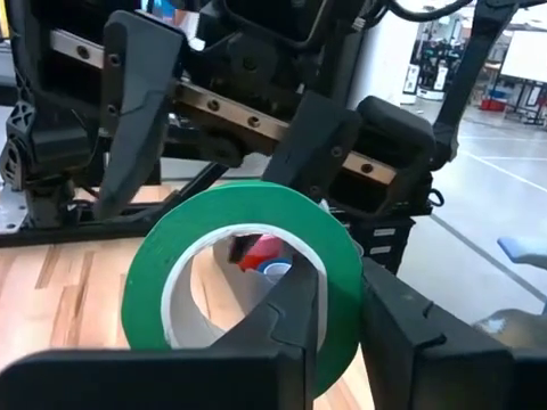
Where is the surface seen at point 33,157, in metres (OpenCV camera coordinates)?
(-0.277, -0.055, 0.449)

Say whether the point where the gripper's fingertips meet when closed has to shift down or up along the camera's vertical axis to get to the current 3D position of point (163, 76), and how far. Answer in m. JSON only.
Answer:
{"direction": "up", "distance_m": 0.072}

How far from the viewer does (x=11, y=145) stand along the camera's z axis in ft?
1.495

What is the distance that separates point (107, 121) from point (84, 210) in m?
0.432

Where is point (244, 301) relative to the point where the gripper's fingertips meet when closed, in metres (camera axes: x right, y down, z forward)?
(-0.054, 0.098, 0.348)

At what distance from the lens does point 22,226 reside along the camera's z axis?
0.510 m

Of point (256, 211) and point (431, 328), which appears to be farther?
point (256, 211)

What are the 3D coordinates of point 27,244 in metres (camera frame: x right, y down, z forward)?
(-0.322, 0.052, 0.509)

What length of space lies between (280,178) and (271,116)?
0.041 m

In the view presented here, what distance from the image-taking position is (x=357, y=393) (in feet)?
1.147

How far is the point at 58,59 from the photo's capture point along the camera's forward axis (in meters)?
0.177

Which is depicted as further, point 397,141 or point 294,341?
point 397,141

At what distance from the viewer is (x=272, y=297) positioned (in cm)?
7.8

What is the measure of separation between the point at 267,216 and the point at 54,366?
62 mm

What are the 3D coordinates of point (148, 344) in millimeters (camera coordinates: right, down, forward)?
(-32, 37, 99)

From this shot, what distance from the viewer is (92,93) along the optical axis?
0.183m

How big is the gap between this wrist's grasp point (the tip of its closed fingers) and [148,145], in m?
0.088

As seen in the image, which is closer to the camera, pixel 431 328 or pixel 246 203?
pixel 431 328

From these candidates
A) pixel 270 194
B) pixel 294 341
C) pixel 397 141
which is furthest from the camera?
pixel 397 141

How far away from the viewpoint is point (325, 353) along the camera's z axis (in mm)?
94

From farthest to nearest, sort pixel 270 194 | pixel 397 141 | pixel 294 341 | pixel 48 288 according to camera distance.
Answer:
1. pixel 48 288
2. pixel 397 141
3. pixel 270 194
4. pixel 294 341

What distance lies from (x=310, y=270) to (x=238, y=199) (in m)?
0.026

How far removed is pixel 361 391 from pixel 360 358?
4.2 centimetres

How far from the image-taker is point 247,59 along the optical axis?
0.571ft

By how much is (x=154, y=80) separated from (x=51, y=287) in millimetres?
387

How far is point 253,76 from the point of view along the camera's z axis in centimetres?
17.6

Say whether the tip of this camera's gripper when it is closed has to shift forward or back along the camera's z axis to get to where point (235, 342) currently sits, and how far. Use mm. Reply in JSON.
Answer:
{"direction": "back", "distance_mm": 48}
